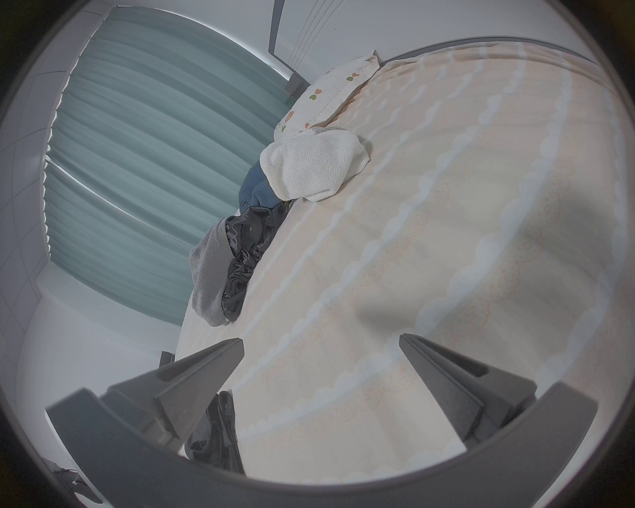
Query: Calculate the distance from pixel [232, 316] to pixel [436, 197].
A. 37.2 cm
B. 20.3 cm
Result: A. 37.2 cm
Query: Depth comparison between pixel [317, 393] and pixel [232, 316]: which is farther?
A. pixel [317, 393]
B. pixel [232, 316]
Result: B. pixel [232, 316]
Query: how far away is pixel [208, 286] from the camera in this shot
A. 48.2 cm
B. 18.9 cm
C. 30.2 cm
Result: C. 30.2 cm
